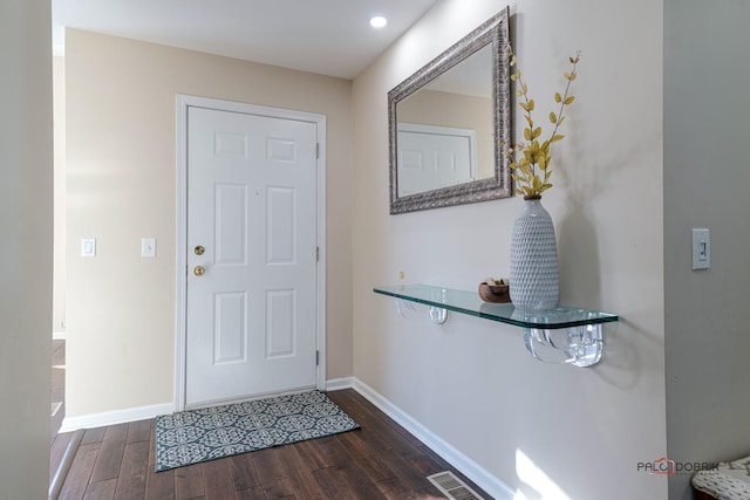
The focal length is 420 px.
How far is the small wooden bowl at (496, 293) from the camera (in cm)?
167.1
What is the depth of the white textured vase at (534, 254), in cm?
147.3
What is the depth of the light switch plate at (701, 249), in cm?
126.1
